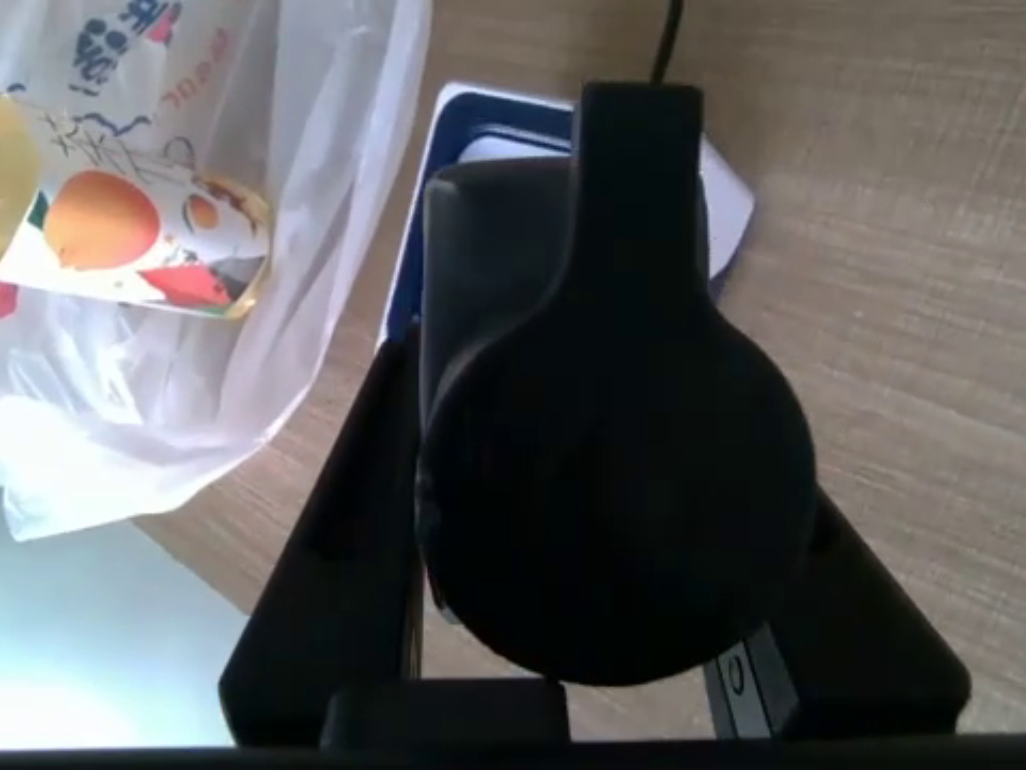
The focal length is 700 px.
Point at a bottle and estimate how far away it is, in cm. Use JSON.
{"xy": [37, 206], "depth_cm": 25.9}
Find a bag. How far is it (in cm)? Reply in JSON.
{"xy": [88, 405], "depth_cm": 31.4}
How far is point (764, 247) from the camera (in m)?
0.237
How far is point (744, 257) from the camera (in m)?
0.240
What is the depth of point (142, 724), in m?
1.432
